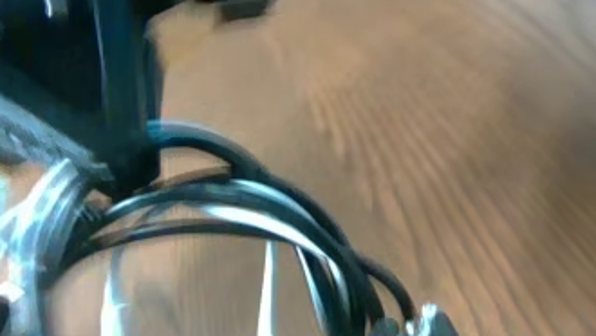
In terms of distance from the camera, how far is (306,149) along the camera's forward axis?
56.8 centimetres

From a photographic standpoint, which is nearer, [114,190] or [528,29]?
[114,190]

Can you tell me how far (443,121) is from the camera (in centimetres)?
47.6

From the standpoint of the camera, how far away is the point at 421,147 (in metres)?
0.470

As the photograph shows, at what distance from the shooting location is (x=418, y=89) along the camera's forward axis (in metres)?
0.530

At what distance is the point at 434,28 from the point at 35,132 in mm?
485

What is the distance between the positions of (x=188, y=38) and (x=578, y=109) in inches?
27.23

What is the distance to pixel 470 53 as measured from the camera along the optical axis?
52.0 cm

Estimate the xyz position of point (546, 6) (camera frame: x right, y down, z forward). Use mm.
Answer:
(224, -147, 501)

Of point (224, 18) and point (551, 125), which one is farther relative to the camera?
point (551, 125)

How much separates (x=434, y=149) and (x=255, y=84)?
328 mm

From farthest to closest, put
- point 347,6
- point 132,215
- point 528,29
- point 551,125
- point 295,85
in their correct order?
point 347,6 → point 295,85 → point 528,29 → point 551,125 → point 132,215

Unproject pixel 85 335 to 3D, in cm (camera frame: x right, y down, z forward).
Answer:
(-18.9, 15.2, 57.1)

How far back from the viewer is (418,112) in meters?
0.506

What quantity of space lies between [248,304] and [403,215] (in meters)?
0.140

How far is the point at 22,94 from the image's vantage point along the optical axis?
17.4 centimetres

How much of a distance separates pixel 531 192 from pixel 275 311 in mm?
203

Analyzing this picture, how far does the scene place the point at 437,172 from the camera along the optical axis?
438 millimetres

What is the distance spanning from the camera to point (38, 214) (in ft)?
0.563

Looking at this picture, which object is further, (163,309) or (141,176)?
(163,309)

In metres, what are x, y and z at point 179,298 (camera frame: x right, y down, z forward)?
(-0.098, 0.112, 0.526)

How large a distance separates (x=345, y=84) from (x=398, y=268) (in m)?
0.263

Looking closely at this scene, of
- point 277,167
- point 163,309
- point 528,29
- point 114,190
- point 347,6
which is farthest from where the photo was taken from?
point 347,6
